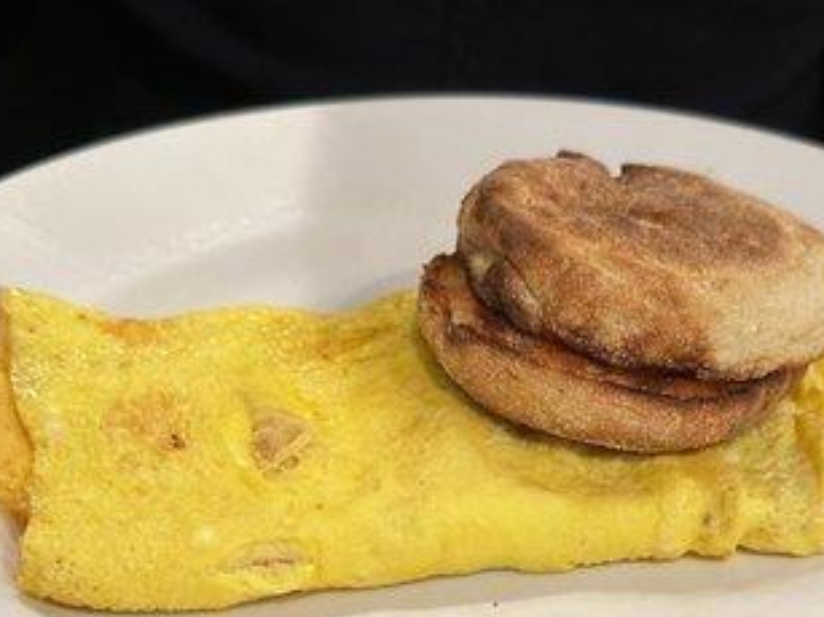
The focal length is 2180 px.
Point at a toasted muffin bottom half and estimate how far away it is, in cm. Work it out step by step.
Pixel: (578, 379)
Endpoints: (420, 325), (744, 427)
Size in the image = √((744 − 420)² + (427 − 325)²) = 340 px
Real size ≈ 7.4 cm
Distance = focal length × real size / size in the image = 2180 × 7.4 / 340 = 47.4 cm
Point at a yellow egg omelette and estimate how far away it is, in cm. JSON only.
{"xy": [371, 460], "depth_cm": 48.6}
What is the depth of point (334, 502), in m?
0.47
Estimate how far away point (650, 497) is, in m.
0.48
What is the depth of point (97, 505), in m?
0.46
